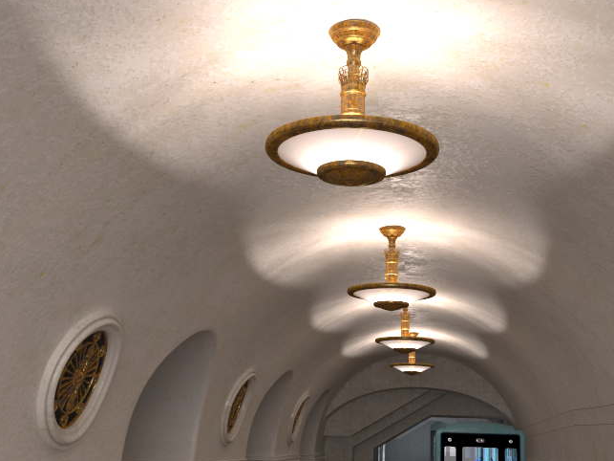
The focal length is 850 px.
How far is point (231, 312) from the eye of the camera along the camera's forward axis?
10.4 metres

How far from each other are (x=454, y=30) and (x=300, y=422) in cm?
1533

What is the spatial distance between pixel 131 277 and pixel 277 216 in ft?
5.70

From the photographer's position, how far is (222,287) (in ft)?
31.0

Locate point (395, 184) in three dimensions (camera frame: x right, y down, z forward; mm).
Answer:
(847, -439, 8092)

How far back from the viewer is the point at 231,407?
508 inches

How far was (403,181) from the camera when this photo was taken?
7982mm

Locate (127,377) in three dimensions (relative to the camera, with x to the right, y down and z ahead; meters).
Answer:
(-1.79, 1.46, 8.41)

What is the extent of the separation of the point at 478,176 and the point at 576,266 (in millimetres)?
1692

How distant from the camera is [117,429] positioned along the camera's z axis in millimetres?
8473

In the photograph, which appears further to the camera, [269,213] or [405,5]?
[269,213]

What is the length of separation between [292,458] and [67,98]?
50.7 feet

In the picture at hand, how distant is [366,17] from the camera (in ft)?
16.3

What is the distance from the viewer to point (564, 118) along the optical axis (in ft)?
18.3

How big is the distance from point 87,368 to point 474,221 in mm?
4162

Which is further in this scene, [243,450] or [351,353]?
[351,353]

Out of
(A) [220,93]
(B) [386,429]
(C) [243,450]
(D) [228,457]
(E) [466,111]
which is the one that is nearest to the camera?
(A) [220,93]

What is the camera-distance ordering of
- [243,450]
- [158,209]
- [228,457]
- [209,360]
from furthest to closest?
1. [243,450]
2. [228,457]
3. [209,360]
4. [158,209]

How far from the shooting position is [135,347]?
27.3ft

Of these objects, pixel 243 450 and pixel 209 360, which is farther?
pixel 243 450

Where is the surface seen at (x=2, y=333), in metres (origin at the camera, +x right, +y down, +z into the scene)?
(-2.12, 0.72, 5.90)

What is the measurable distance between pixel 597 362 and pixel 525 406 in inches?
361

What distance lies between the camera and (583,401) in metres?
12.2
